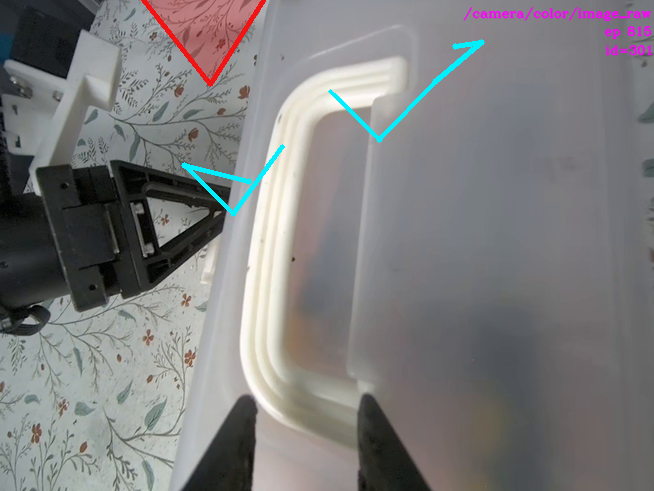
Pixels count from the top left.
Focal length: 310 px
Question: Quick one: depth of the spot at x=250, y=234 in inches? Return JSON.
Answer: {"estimate_in": 5.4}

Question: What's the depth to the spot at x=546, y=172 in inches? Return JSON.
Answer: {"estimate_in": 4.0}

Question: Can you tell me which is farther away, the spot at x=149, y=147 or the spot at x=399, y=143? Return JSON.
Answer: {"estimate": "spot at x=149, y=147"}

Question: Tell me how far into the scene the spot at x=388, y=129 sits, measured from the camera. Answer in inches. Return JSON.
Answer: {"estimate_in": 4.7}

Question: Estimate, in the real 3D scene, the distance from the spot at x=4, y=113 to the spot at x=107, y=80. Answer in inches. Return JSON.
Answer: {"estimate_in": 2.2}

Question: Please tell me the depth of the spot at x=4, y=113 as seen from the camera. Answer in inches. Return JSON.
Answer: {"estimate_in": 6.2}

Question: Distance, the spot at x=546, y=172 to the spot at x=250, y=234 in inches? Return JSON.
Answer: {"estimate_in": 4.4}

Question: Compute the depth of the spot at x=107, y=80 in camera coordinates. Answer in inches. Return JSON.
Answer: {"estimate_in": 6.6}

